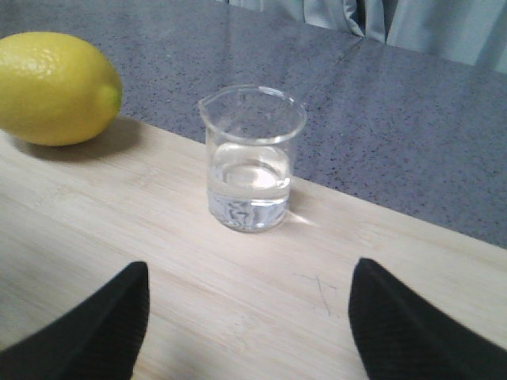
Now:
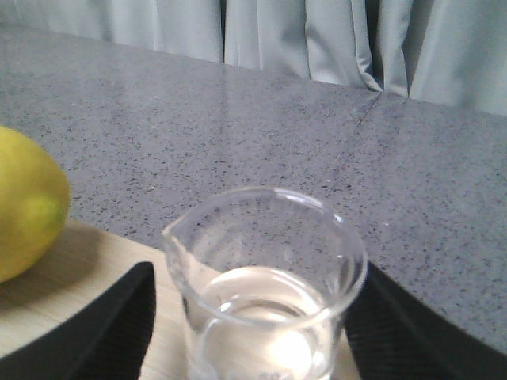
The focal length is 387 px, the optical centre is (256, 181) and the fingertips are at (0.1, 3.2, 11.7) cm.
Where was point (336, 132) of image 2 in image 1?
[317, 68]
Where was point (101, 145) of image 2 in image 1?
[128, 67]
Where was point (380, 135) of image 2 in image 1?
[353, 72]
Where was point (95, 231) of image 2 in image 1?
[135, 121]
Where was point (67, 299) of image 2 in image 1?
[124, 157]
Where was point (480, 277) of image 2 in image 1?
[397, 168]
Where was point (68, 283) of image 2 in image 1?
[122, 148]
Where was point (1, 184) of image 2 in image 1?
[87, 74]
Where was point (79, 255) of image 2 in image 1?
[127, 134]
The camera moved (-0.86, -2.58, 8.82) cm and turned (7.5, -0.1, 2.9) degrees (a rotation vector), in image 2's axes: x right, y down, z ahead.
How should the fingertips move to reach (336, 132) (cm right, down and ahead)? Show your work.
In image 1: (317, 68)
Lens distortion: small
With the camera's turn undone = (317, 68) rotated by (-7.5, 0.1, -2.9) degrees = (312, 118)
Parallax in x = 312 - 336 = -24 px
Pixels from centre = 312 - 256 = 56 px
Depth = (focal length × move right - pixels from centre × move ahead) / parallax = (387 × (-0.86) - 56 × 8.82) / (-24) = (-332.82 - 493.92) / (-24) = -826.74 / (-24) = 34.4 cm
Right of the camera = (x - centre x) × depth / focal length = (336 - 256) × 34.4 / 387 = 7.1 cm
Down from the camera = (y - centre y) × depth / focal length = (132 - 181) × 34.4 / 387 = -4.4 cm
Offset = (right, down, depth) - fingertips = (7.1, -4.4, 34.4) - (0.1, 3.2, 11.7) = (7.0, -7.6, 22.7) cm
Between the fingers? no
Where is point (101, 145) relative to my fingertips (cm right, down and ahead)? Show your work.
In image 1: (128, 67)
Lens distortion: small
With the camera's turn undone = (128, 67) rotated by (-7.5, 0.1, -2.9) degrees = (128, 127)
Parallax in x = 128 - 101 = 27 px
Pixels from centre = 128 - 256 = -128 px
Depth = (focal length × move right - pixels from centre × move ahead) / parallax = (387 × (-0.86) - (-128) × 8.82) / 27 = (-332.82 - (-1128.96)) / 27 = 796.14 / 27 = 29.5 cm
Right of the camera = (x - centre x) × depth / focal length = (101 - 256) × 29.5 / 387 = -11.8 cm
Down from the camera = (y - centre y) × depth / focal length = (145 - 181) × 29.5 / 387 = -2.7 cm
Offset = (right, down, depth) - fingertips = (-11.8, -2.7, 29.5) - (0.1, 3.2, 11.7) = (-11.9, -5.9, 17.8) cm
Between the fingers? no
